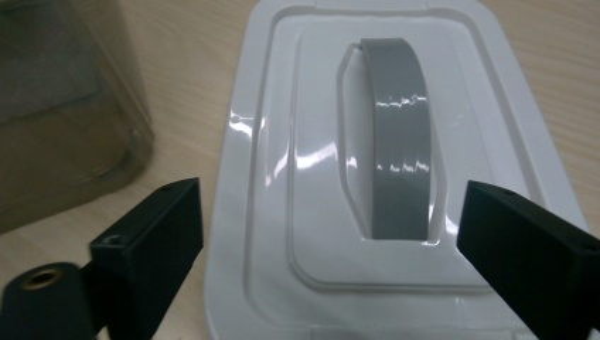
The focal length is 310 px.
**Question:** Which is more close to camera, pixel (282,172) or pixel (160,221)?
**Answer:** pixel (160,221)

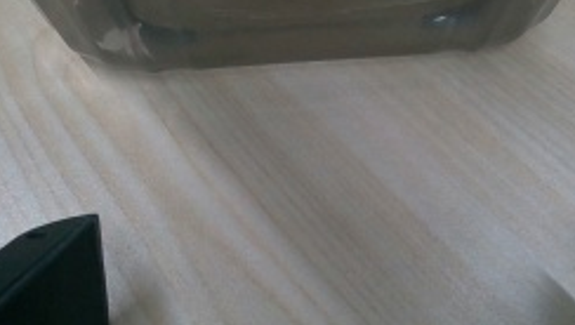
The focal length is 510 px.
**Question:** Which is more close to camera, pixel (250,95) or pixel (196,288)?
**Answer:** pixel (196,288)

